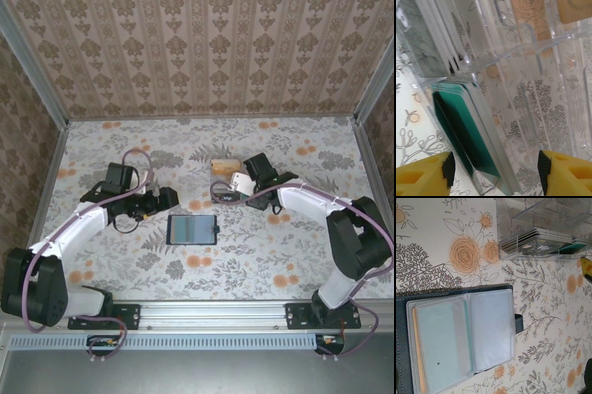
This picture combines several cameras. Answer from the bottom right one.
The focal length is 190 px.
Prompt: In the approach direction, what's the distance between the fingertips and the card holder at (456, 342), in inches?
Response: About 3.7 in, forward only.

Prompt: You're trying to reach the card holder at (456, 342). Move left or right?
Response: Left, as far as I can tell.

